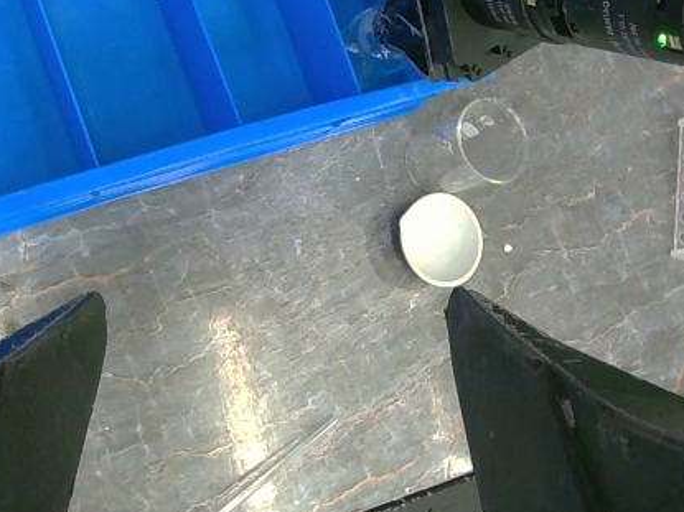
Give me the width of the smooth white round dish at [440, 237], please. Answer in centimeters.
6.6 cm
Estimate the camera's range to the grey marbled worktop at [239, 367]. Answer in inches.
15.9 in
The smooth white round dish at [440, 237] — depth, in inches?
17.9 in
